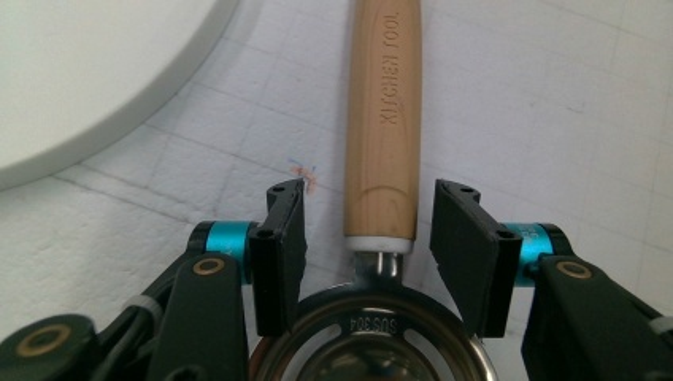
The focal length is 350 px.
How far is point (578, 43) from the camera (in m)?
0.13
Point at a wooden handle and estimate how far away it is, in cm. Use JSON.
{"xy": [384, 97], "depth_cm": 10.3}
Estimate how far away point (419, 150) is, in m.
0.10
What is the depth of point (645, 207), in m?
0.12
